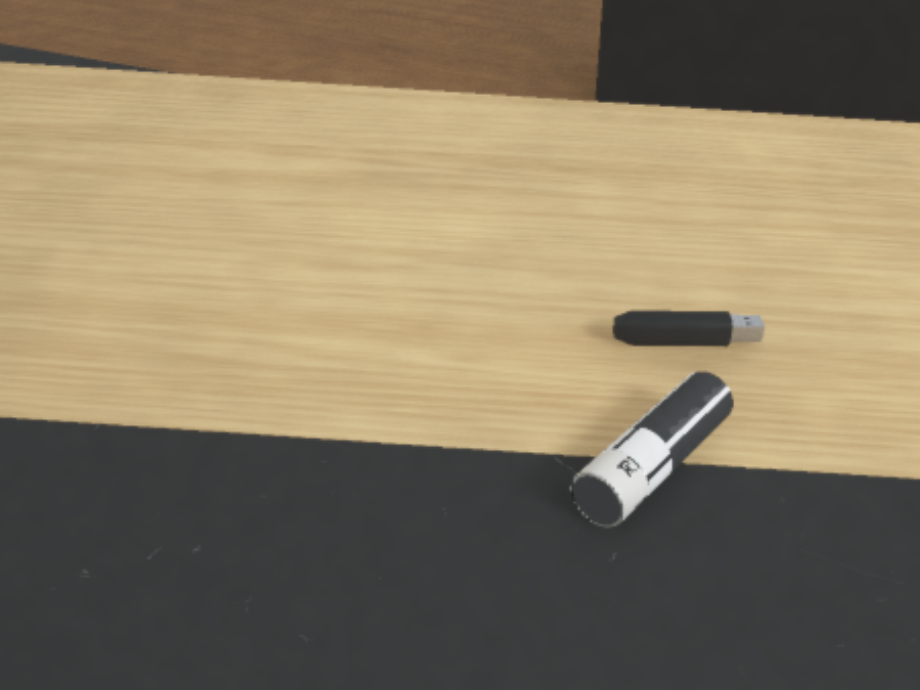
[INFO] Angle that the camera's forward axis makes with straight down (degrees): 56
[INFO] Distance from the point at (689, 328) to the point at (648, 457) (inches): 3
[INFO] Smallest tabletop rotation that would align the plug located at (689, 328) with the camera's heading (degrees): 89
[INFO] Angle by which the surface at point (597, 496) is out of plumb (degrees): 0
